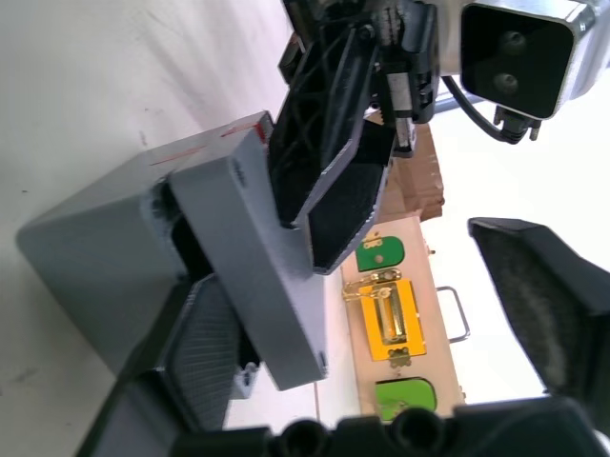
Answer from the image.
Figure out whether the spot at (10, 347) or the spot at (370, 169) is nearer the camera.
spot at (10, 347)
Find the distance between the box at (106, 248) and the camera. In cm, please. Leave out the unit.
8.9
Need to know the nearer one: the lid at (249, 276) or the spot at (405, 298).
lid at (249, 276)
